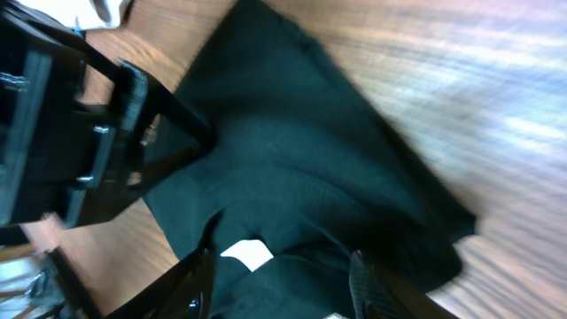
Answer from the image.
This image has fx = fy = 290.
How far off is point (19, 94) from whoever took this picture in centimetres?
9.5 centimeters

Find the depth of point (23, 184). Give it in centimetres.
9.9 centimeters

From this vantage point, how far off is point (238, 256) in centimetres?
21.1 centimeters

